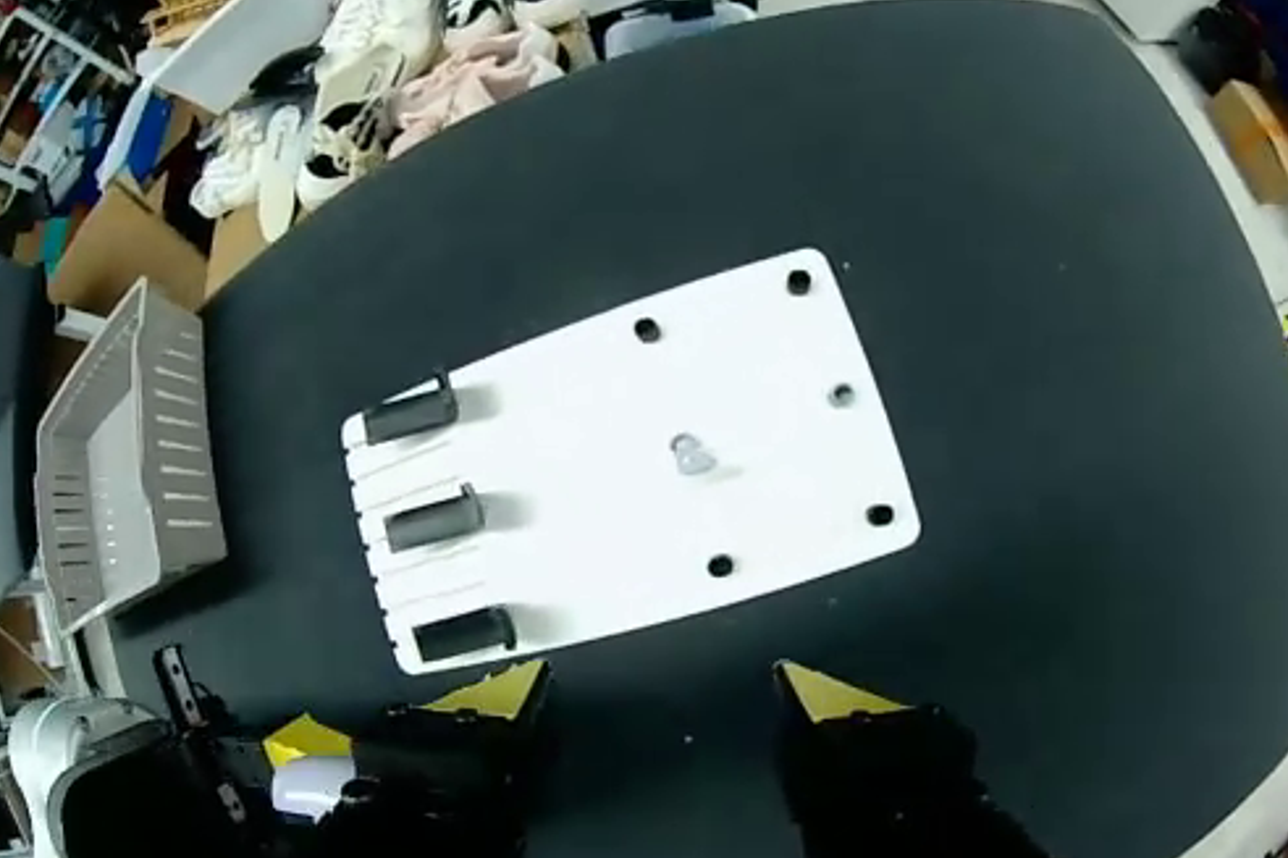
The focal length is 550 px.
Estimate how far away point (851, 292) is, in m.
0.27
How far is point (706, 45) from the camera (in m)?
0.29
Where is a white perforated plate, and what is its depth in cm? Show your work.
Location: (609, 523)
Opposite edges: (576, 324), (667, 619)
Size in pixels = sqrt((667 - 576)^2 + (619 - 324)^2) = 309 px
Real size: about 15.9 cm
Depth = focal length * real size / size in pixels = 550 * 15.9 / 309 = 28.3 cm
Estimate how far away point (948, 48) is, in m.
0.27
